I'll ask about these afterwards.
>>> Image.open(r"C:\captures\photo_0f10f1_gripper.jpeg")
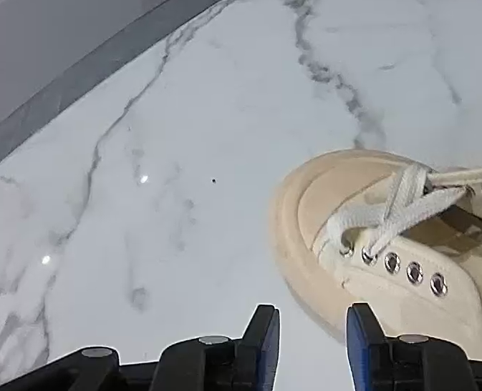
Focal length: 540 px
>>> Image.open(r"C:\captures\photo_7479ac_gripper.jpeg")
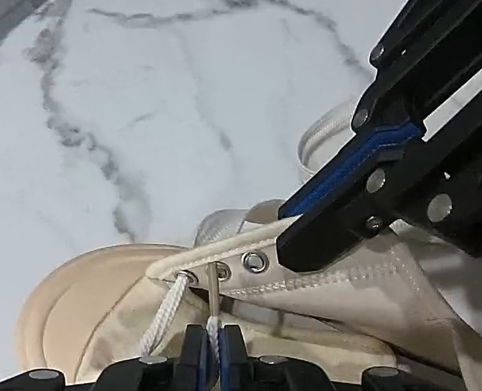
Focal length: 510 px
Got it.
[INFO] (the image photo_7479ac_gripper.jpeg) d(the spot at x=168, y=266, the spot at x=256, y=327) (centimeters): 4
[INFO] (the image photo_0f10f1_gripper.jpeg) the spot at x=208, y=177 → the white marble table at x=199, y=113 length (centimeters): 8
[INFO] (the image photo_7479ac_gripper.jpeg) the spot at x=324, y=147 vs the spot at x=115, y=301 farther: spot at x=324, y=147
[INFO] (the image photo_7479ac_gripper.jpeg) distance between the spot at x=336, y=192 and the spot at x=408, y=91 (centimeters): 4
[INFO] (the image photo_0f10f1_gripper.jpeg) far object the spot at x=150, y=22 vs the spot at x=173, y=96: spot at x=150, y=22
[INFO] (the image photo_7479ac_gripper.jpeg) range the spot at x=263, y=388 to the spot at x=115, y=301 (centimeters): 11
